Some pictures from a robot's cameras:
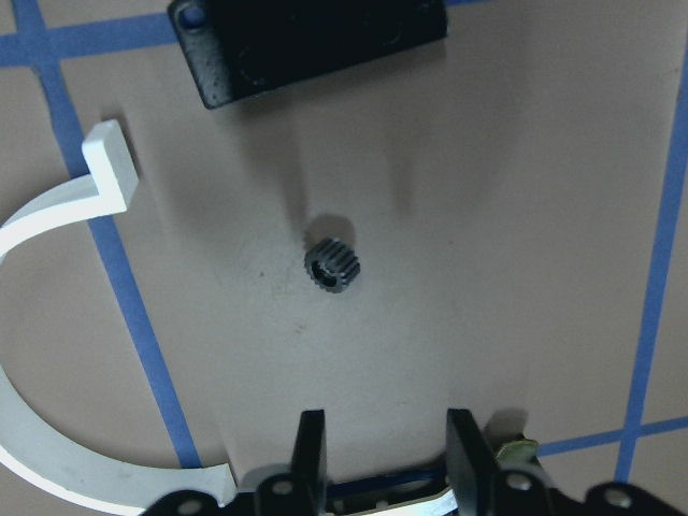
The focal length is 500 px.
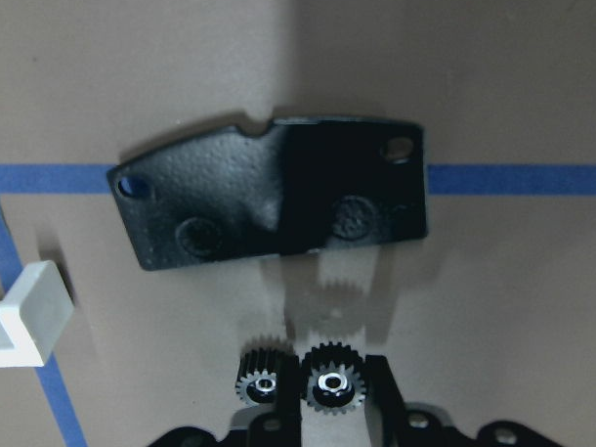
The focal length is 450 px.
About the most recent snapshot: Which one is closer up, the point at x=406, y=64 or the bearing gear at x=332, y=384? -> the point at x=406, y=64
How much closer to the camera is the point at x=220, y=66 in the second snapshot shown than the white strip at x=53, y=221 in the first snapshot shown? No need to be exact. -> 5 centimetres
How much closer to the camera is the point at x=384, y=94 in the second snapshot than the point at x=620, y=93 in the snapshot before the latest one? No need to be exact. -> 8 centimetres
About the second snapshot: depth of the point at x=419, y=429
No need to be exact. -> 11 centimetres
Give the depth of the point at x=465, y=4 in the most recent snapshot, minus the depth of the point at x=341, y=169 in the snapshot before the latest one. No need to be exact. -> -9 centimetres
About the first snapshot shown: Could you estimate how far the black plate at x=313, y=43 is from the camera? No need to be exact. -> 17 centimetres
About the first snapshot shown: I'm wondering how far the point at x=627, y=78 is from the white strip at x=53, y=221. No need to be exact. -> 22 centimetres
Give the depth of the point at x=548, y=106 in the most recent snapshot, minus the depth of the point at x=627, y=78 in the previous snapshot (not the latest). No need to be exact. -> -7 centimetres
